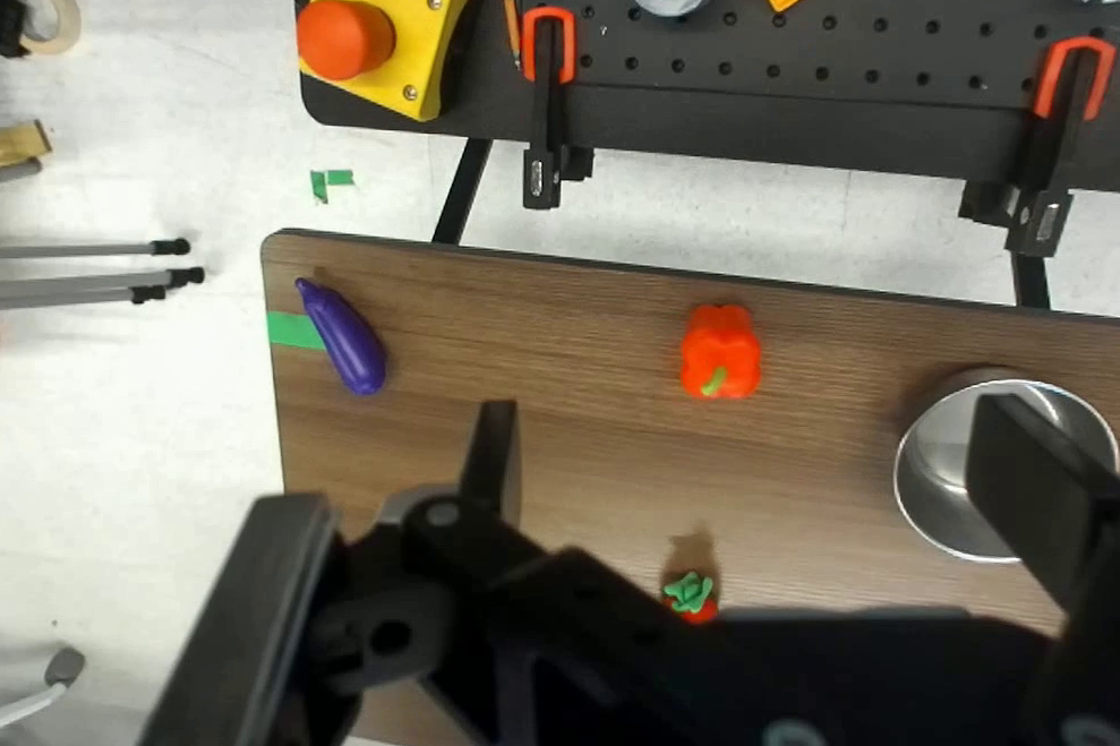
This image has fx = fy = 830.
teleop here, will the orange pepper at [721, 345] fit between the pads at 0.09 m open? Write 1 for yes and 0 for no. 1
